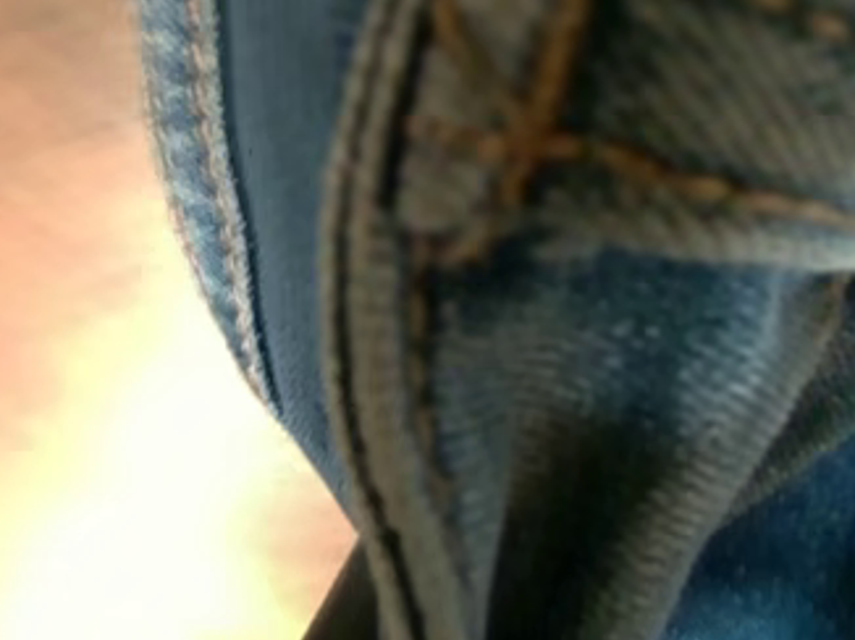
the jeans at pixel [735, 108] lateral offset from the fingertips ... Right: 0.8 inches.
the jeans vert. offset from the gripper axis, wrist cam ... Up: 2.2 inches.
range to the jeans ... 2.4 inches.
